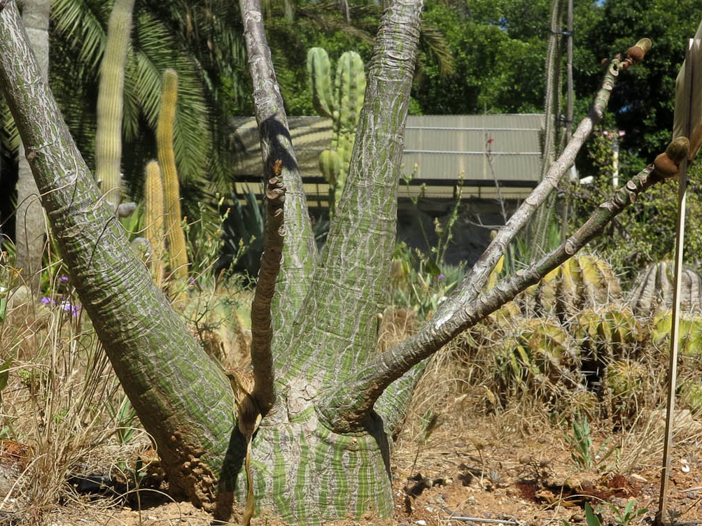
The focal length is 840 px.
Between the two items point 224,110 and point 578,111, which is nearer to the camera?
point 224,110

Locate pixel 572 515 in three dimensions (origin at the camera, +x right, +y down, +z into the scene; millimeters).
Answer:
(821, 939, 3083)

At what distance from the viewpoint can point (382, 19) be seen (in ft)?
9.98

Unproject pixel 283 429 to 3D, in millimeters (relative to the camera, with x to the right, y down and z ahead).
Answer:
(-219, 540, 2718)

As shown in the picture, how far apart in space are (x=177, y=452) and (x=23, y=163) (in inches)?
185

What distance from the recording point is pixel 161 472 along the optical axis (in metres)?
3.00

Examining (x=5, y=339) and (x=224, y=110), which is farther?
(x=224, y=110)

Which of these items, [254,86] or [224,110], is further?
[224,110]

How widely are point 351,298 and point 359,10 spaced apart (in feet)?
40.4

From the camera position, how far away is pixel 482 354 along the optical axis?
4890mm

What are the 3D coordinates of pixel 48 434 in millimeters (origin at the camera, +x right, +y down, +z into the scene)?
(-944, 535, 2639)

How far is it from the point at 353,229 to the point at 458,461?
4.72 ft

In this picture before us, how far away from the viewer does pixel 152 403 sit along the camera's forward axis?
260 centimetres

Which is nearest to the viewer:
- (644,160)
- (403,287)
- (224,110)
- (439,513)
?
(439,513)

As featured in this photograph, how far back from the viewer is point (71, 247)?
249cm

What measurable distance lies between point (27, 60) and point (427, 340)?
1441 millimetres

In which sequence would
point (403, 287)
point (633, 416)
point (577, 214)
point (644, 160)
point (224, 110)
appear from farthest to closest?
point (644, 160) > point (224, 110) > point (577, 214) > point (403, 287) > point (633, 416)

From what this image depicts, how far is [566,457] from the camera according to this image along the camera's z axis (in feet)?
13.1

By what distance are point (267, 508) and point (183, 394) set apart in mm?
450

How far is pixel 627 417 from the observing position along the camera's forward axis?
4.33 meters

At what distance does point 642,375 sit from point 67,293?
2.85 m

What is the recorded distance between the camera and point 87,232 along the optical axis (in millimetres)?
2501

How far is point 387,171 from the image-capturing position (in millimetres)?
2961
